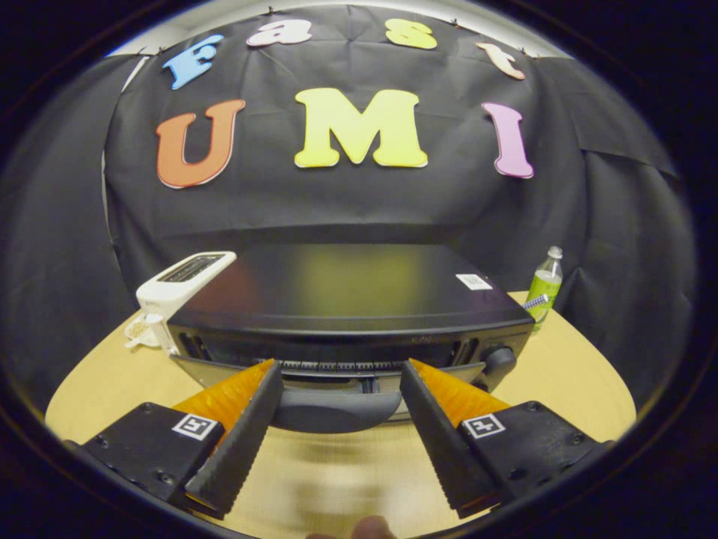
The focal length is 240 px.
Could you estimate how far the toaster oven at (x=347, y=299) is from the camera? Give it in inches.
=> Somewhere near 8.1 inches.
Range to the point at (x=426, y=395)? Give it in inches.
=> Maybe 3.9 inches.
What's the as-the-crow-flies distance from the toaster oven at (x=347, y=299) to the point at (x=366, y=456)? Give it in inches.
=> I get 8.5 inches.
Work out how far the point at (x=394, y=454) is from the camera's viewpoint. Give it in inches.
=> It's about 8.0 inches away.
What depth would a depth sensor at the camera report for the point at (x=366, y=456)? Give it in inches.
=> Somewhere near 8.0 inches.
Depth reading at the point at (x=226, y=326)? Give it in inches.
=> Estimated at 6.5 inches.
